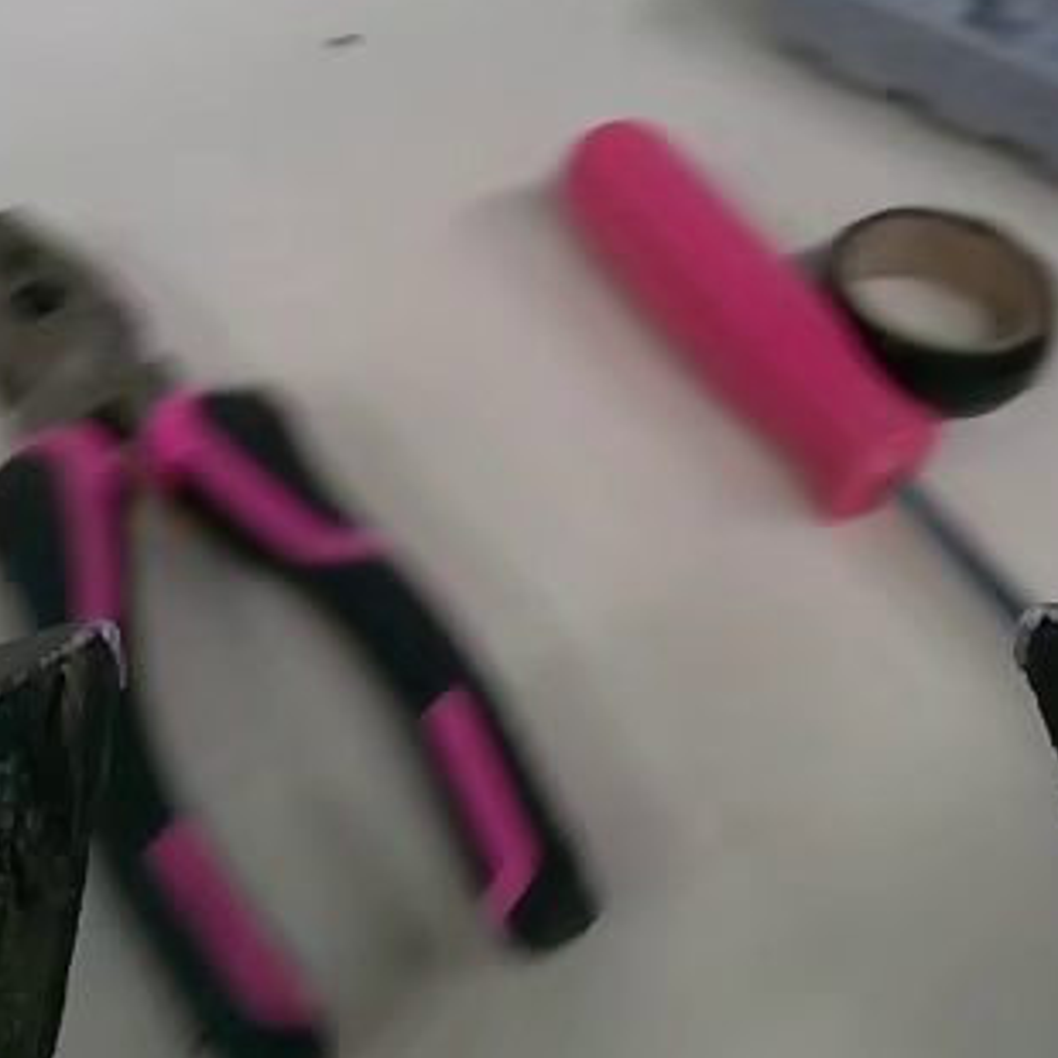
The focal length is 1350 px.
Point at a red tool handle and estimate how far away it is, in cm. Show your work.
Position in the image: (703, 272)
Endpoints: (689, 361), (789, 267)
Span in pixels = sqrt((789 - 689)^2 + (361 - 267)^2) = 137 px
Real span: about 2.2 cm
Depth = focal length * real span / span in pixels = 1350 * 2.2 / 137 = 21.7 cm
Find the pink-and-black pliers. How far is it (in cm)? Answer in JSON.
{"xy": [111, 426], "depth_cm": 19.4}
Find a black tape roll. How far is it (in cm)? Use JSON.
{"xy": [963, 255], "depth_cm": 23.0}
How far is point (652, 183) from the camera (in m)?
0.228
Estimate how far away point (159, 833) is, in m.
0.150
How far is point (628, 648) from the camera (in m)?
0.181
